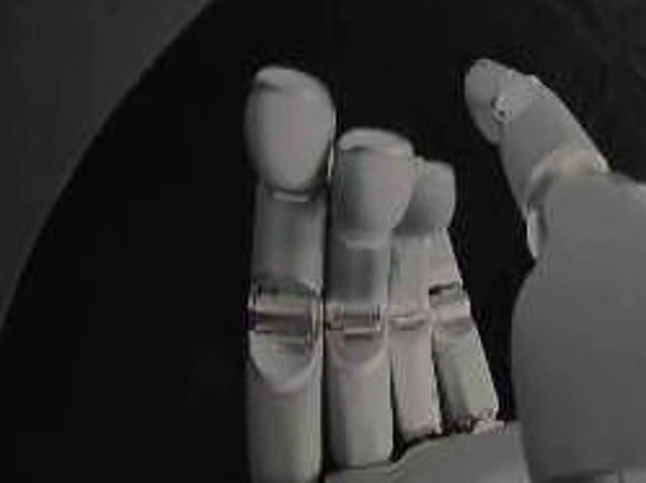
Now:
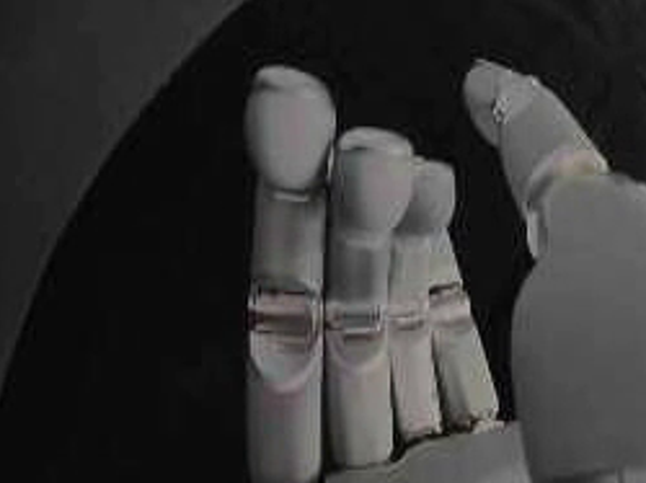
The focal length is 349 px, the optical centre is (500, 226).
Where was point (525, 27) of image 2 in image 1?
[522, 18]
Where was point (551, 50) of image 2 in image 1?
[547, 42]
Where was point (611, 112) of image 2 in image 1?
[606, 106]
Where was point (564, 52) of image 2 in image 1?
[560, 45]
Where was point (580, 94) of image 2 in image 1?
[575, 87]
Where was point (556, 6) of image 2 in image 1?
out of view
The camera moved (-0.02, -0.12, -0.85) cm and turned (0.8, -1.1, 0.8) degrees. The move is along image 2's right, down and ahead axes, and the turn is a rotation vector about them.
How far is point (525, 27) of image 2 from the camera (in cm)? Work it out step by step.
In image 1: (522, 18)
Lens distortion: too large to triangulate
Estimated depth ≈ 83.6 cm
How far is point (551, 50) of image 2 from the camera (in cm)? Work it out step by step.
In image 1: (547, 42)
Lens distortion: too large to triangulate
Estimated depth ≈ 86.2 cm
